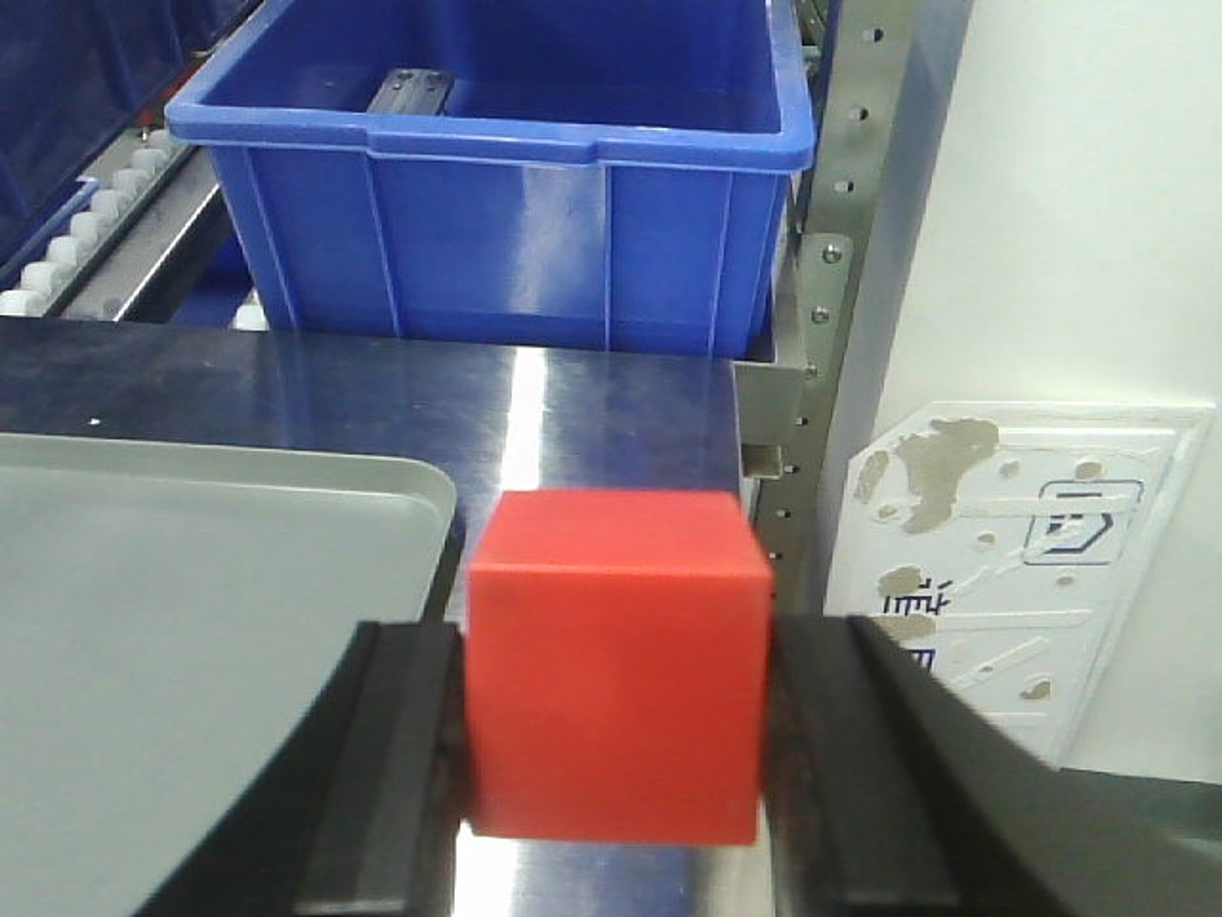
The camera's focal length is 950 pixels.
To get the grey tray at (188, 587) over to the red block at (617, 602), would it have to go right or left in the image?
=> right
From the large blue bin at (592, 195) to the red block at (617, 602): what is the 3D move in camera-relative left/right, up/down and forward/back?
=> 1 centimetre right, 14 centimetres down, 42 centimetres back
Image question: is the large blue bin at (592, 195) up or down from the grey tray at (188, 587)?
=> up
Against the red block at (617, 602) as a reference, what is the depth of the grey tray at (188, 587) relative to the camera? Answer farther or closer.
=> farther
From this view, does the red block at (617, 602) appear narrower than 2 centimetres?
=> no
